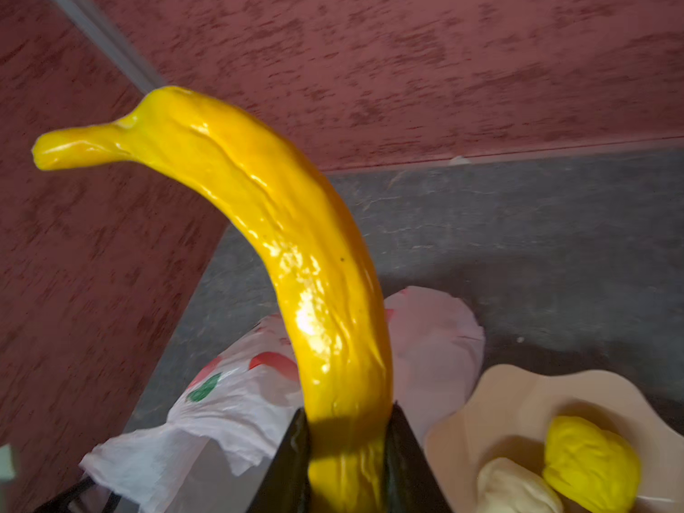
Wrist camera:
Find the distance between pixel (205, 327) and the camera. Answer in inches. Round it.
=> 25 in
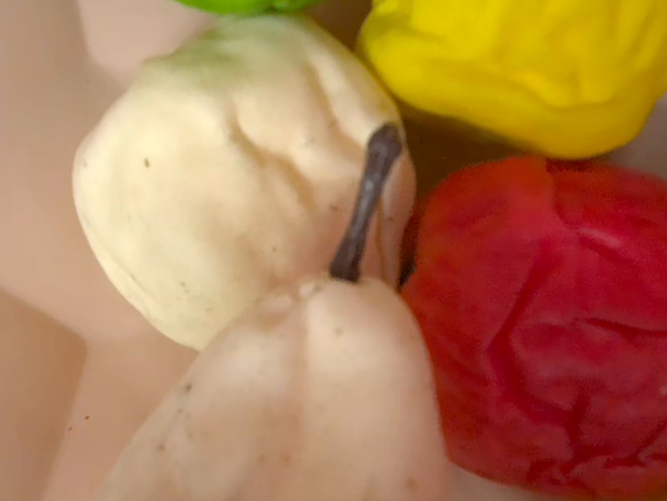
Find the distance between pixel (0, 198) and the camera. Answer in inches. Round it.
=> 5 in
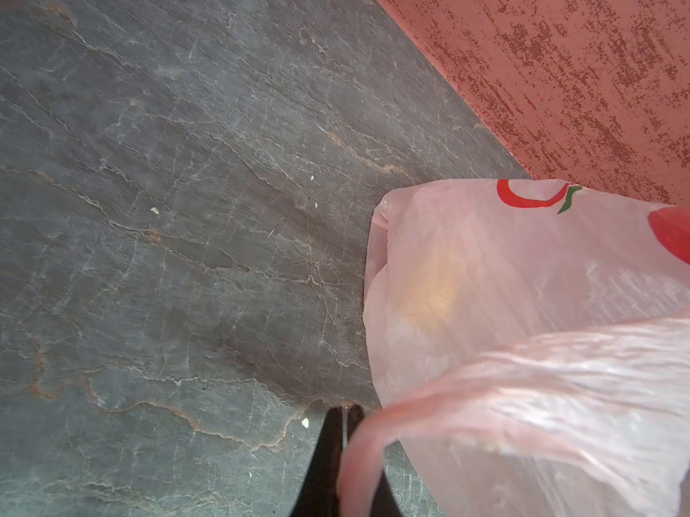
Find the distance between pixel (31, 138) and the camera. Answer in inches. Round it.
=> 8 in
